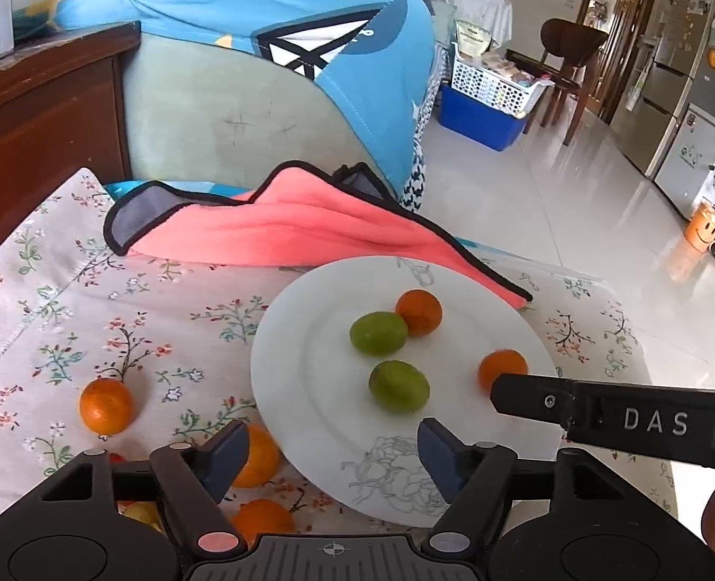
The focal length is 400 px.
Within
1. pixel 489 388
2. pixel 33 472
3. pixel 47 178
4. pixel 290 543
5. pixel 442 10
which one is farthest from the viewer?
pixel 442 10

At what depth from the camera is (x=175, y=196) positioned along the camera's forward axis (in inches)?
12.11

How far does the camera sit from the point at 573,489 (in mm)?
69

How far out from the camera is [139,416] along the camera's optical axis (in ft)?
0.62

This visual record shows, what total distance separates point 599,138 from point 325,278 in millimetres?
3453

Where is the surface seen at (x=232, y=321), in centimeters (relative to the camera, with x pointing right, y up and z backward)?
(-8.4, -2.0, -25.7)

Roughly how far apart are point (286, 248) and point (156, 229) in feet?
0.34

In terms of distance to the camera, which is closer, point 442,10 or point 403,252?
point 403,252

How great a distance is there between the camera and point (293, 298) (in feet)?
0.86

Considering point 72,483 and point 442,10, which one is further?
point 442,10

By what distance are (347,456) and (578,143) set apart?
2.82 meters

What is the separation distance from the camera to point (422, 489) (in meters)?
0.18

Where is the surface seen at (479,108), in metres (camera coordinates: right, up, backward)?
(0.530, 0.794, -1.528)

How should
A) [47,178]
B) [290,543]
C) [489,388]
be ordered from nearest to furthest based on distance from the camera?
[290,543]
[489,388]
[47,178]

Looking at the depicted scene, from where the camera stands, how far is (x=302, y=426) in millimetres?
197

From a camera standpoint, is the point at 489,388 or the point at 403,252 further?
the point at 403,252

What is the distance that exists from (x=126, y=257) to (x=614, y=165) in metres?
2.88

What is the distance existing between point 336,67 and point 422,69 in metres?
0.08

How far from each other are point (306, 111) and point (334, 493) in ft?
1.03

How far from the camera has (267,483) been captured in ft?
0.59

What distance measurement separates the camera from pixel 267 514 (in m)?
0.15

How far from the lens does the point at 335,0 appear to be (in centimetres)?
27.0

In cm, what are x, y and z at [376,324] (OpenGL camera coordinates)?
(1.1, -2.0, -23.8)
